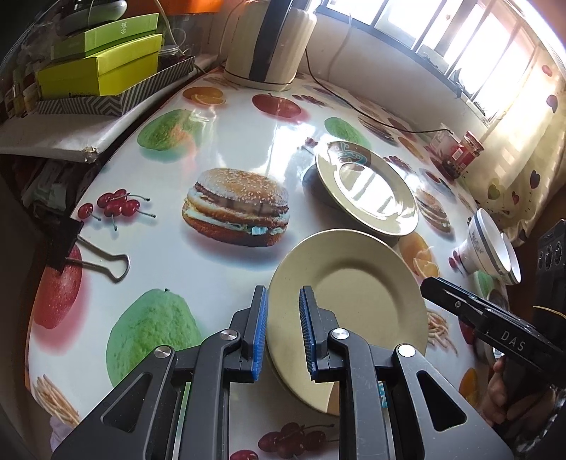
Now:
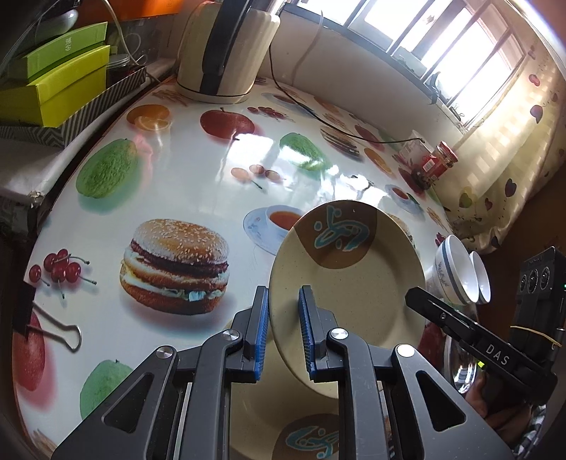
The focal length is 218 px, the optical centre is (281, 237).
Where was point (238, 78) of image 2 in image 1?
[283, 68]
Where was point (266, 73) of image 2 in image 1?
[303, 69]
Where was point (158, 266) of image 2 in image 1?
[222, 204]
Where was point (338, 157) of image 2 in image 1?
[376, 140]
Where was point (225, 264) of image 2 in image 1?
[286, 207]
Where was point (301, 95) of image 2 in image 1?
[337, 89]
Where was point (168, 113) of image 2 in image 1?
[222, 94]
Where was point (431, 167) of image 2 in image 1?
[460, 155]
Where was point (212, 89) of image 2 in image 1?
[261, 76]
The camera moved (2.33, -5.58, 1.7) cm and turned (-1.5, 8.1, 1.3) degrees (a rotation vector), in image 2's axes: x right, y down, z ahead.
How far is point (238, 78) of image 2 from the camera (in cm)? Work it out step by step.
Same point in image 1: (283, 68)
Lens distortion: too large to triangulate
Depth: about 27.4 cm
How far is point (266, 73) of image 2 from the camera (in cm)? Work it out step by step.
Same point in image 1: (303, 69)
Lens distortion: too large to triangulate
Depth: about 44.0 cm
